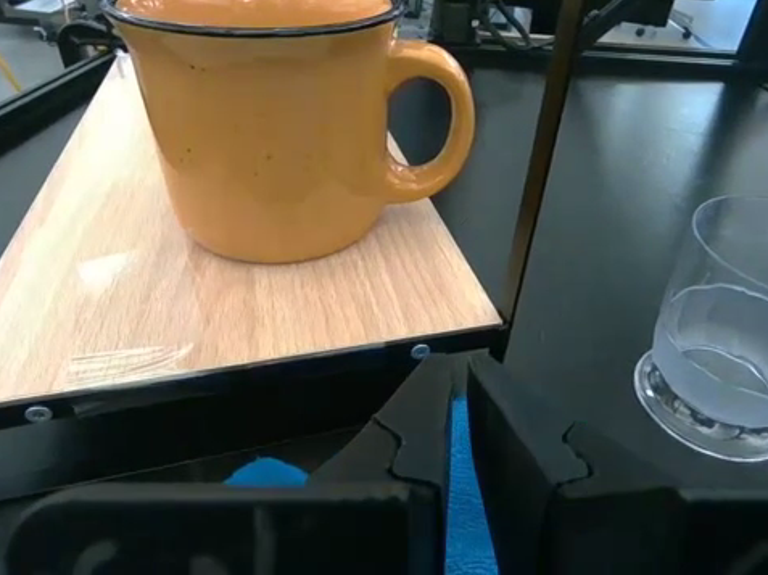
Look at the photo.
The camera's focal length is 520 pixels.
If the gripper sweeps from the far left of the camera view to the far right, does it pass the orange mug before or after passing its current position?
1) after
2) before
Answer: 2
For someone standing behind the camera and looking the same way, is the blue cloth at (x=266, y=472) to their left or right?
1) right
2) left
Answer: 2
